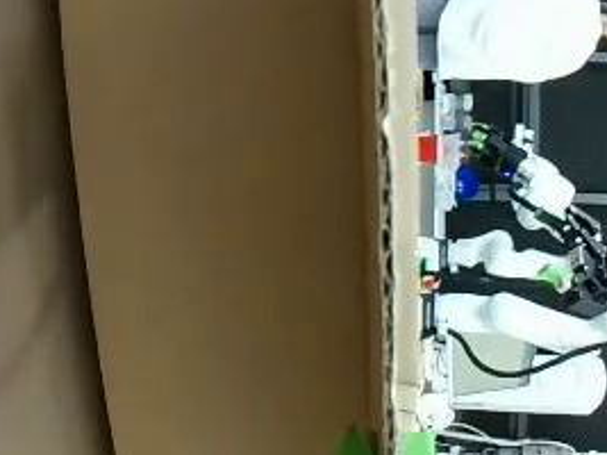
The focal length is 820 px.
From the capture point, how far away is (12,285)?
0.798 feet

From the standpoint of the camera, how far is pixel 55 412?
0.268 m

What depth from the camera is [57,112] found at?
0.269 m

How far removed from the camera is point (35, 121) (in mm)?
256

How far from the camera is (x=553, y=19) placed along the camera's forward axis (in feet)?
10.349

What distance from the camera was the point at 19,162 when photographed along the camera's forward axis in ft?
0.809

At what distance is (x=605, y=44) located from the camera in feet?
15.192
